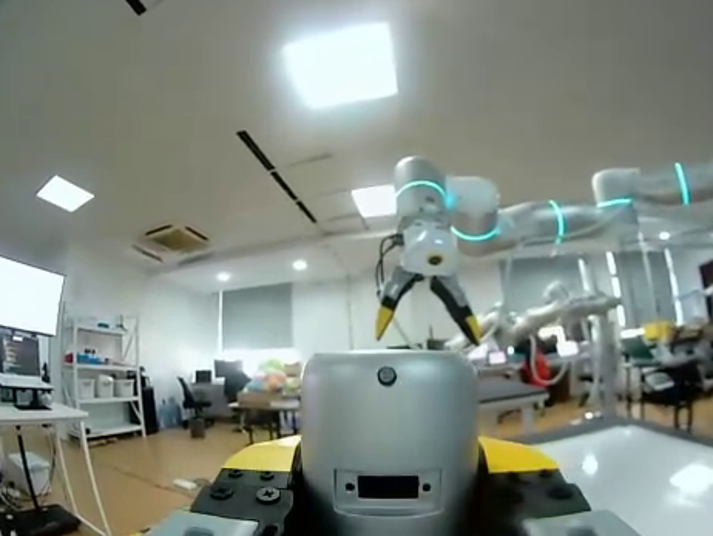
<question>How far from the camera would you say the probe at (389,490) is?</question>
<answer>0.07 m</answer>
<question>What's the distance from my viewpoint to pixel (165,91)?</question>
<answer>1.68 m</answer>
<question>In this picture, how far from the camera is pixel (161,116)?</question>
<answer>1.89 m</answer>
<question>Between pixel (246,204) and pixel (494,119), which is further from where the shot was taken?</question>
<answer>pixel (246,204)</answer>
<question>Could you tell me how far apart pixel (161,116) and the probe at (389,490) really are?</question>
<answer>2.61 m</answer>
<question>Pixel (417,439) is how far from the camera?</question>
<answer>0.07 m</answer>
